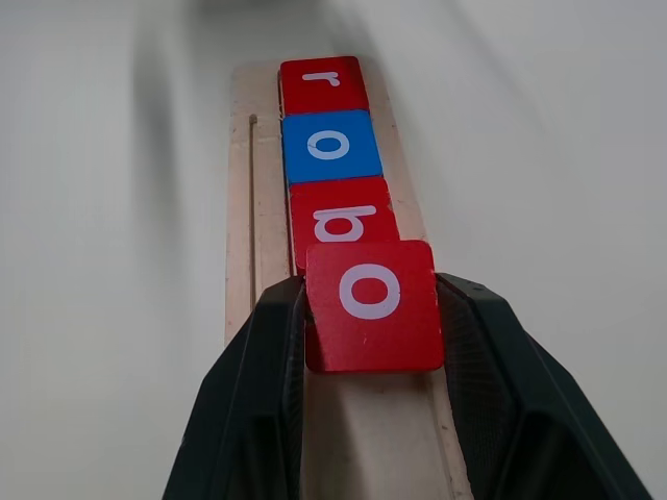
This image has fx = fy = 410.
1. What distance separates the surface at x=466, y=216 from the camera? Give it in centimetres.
13.9 cm.
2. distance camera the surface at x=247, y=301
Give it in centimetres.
12.0 cm.
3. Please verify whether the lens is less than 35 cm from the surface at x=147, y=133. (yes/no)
Yes.
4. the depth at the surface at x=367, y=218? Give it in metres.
0.126 m.
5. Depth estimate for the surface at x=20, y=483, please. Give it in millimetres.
103 mm.
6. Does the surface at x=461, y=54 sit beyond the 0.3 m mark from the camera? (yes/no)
No.
